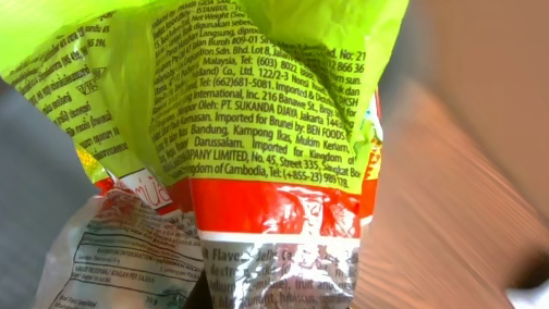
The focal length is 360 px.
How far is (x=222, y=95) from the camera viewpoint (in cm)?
7.1

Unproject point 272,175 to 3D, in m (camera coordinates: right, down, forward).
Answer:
(0.000, 0.004, 0.067)

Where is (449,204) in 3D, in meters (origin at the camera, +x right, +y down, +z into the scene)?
(0.274, 0.078, 0.566)

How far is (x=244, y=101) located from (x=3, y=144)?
408mm

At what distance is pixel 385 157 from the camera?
0.540 m

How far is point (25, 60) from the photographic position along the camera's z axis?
0.104 m

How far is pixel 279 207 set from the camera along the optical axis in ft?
0.219

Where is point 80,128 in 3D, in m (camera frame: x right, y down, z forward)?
(-0.058, -0.008, 0.103)

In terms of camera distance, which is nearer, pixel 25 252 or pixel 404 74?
pixel 25 252

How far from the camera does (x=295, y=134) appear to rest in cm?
7.0

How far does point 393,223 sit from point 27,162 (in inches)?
18.91

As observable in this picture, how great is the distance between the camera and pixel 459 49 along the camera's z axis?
515mm

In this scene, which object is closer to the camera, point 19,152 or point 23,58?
point 23,58

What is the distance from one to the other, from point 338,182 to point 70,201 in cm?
38.6

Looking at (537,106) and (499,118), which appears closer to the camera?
(537,106)

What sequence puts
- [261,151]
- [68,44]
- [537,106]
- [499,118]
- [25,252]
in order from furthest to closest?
[499,118], [537,106], [25,252], [68,44], [261,151]

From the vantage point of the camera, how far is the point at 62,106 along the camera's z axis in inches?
4.05

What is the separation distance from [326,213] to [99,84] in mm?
76

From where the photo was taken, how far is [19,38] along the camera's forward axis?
0.336ft

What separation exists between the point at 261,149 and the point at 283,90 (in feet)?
0.044

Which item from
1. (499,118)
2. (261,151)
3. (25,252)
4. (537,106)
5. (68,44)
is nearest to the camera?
(261,151)

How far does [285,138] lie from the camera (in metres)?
0.069

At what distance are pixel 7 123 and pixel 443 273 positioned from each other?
2.012 feet
